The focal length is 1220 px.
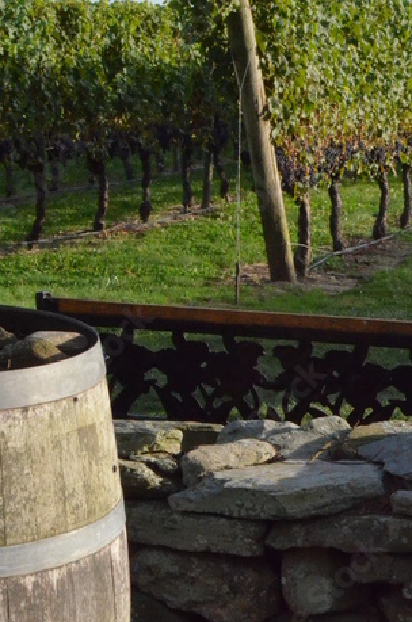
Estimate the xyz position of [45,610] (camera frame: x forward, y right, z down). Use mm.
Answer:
(2531, -329, 610)

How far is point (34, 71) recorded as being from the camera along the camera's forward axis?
14955 millimetres

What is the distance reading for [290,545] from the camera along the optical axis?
3.55 meters

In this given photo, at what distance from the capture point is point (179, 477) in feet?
12.5

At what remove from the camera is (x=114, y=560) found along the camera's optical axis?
2748mm

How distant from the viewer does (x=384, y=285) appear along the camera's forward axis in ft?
39.7

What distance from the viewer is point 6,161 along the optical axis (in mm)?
16792

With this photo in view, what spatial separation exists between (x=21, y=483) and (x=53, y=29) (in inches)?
559

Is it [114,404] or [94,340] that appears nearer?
[94,340]

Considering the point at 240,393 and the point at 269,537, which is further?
the point at 240,393

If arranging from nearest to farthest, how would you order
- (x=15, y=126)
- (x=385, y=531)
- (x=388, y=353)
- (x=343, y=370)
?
(x=385, y=531) → (x=343, y=370) → (x=388, y=353) → (x=15, y=126)

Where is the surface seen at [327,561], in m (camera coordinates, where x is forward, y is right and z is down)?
(3.59, 0.34, 0.71)

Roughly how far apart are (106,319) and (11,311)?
1.50 metres

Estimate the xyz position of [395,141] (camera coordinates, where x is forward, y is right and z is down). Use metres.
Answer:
(16.36, 2.53, -2.27)

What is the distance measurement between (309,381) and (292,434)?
1.54ft

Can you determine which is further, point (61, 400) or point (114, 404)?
point (114, 404)

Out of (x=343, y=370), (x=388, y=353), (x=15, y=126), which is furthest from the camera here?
(x=15, y=126)

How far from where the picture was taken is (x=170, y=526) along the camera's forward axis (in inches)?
143

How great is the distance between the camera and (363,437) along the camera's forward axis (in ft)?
13.0

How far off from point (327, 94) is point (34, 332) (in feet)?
35.9

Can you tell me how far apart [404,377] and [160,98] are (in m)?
13.3

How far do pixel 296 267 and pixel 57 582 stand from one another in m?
10.00

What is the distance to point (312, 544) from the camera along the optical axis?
3.53 metres
